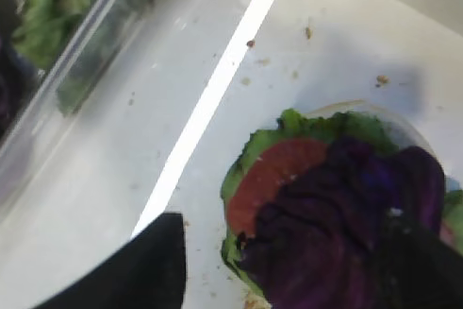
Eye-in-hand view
the cabbage located at <345, 253> left/right of gripper - Right
gripper advance to level with the cabbage located at <345, 253> - 31 mm
the tomato slice located at <273, 178> fingertip range - 71 mm
